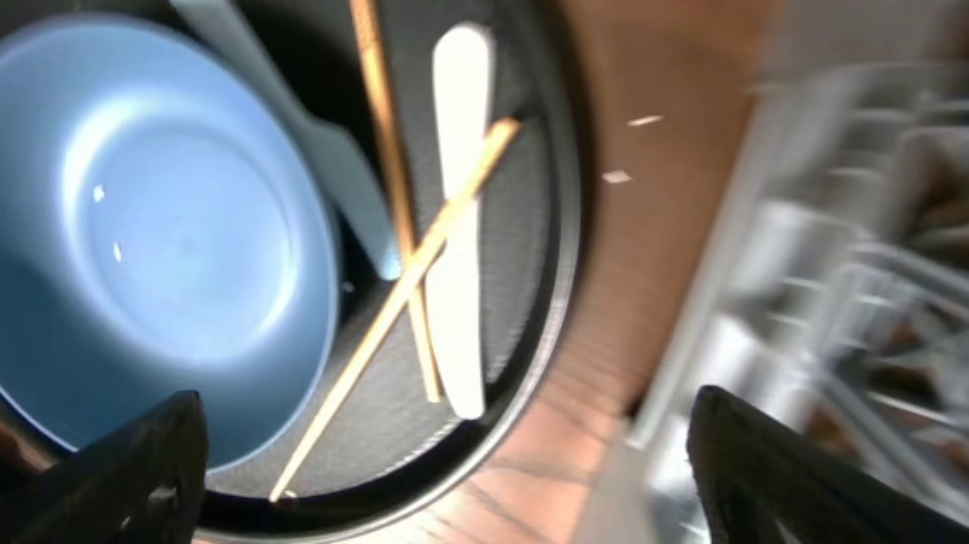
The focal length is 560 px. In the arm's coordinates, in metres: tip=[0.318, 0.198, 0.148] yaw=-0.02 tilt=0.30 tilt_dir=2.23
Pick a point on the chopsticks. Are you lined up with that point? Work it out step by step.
Chopsticks: pixel (392, 147)
Where the gripper would land: (517, 247)
Error right in the picture ≈ -0.054 m
Error up in the picture ≈ 0.041 m
Picture right, in the arm's axes = (cos(yaw), sin(yaw)) = (cos(-0.02), sin(-0.02)) = (1.000, -0.020)
Picture up, in the arm's axes = (-sin(yaw), cos(yaw)) = (0.020, 1.000)
Move = error right · picture right + error up · picture up = -0.054 · (1.000, -0.020) + 0.041 · (0.020, 1.000) = (-0.053, 0.042) m
Goal = tip + move = (0.318, 0.198) + (-0.053, 0.042) = (0.265, 0.240) m
Length of the move = √((-0.053)² + 0.042²) = 0.068 m
Lined up (within 0.02 m)? 0.068 ≥ 0.02, so no
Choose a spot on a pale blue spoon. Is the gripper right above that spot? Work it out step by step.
Pale blue spoon: pixel (273, 95)
Where the gripper would land: (517, 247)
Error right in the picture ≈ -0.108 m
Error up in the picture ≈ 0.063 m
Picture right, in the arm's axes = (cos(yaw), sin(yaw)) = (cos(-0.02), sin(-0.02)) = (1.000, -0.020)
Picture up, in the arm's axes = (-sin(yaw), cos(yaw)) = (0.020, 1.000)
Move = error right · picture right + error up · picture up = -0.108 · (1.000, -0.020) + 0.063 · (0.020, 1.000) = (-0.107, 0.065) m
Goal = tip + move = (0.318, 0.198) + (-0.107, 0.065) = (0.211, 0.263) m
Length of the move = √((-0.107)² + 0.065²) = 0.125 m
Lined up (within 0.02 m)? 0.125 ≥ 0.02, so no
